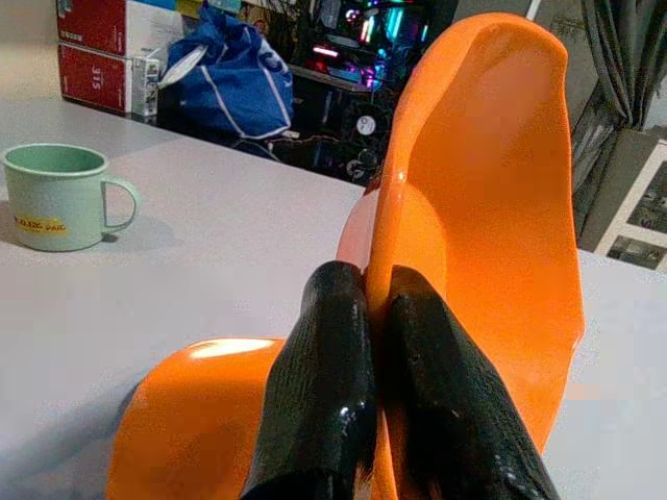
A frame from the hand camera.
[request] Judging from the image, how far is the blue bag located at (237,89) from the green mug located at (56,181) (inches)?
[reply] 23.0 inches
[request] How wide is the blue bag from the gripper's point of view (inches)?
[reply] 10.6 inches
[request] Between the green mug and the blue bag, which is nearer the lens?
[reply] the green mug
